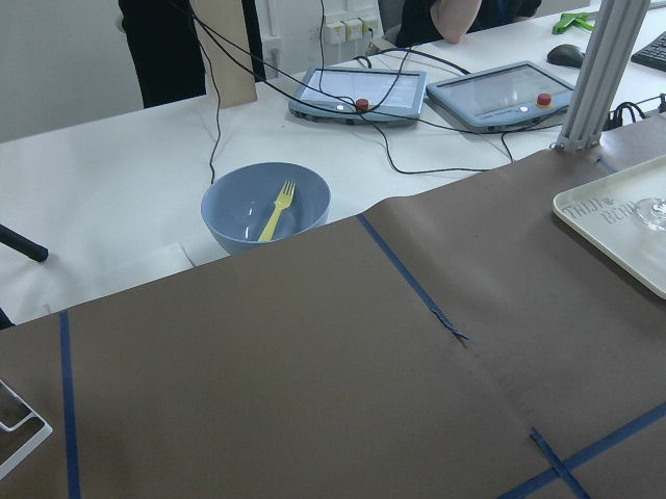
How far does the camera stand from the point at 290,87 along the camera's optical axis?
3.901ft

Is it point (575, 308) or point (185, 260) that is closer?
point (575, 308)

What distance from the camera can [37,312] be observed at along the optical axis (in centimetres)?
71.2

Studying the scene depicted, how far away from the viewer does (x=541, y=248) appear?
0.620 meters

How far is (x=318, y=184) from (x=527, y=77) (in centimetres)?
66.6

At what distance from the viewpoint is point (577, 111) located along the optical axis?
0.728m

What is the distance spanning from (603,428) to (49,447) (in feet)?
1.706

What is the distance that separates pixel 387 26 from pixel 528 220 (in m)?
1.289

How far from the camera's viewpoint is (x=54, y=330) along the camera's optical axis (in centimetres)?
55.5

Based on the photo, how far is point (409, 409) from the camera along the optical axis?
1.545 ft

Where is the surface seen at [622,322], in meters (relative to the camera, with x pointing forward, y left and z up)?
(0.534, -0.320, -0.078)

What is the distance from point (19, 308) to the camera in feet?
2.364

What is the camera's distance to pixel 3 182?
37.62 inches

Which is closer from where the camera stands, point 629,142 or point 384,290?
point 384,290

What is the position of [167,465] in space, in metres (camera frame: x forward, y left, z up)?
(0.441, 0.152, -0.194)

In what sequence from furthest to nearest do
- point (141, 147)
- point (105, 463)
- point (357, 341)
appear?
point (141, 147) > point (357, 341) > point (105, 463)

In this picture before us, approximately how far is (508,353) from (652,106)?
2.827 ft

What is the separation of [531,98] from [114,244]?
0.894 metres

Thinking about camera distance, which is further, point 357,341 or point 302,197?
point 302,197

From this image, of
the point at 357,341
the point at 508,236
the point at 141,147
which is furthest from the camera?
the point at 141,147

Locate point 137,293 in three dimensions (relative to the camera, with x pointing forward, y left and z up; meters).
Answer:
(0.591, 0.239, -0.050)

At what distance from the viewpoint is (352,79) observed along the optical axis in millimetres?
1151

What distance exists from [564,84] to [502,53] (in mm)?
268
